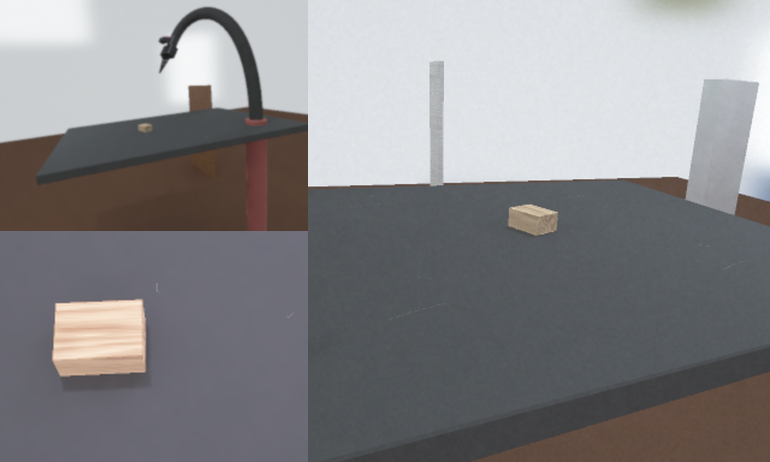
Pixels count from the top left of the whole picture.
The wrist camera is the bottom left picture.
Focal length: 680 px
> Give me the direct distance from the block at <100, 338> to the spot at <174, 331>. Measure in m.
Approximately 0.059 m
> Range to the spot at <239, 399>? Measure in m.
Approximately 0.461 m
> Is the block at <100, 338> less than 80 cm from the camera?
Yes
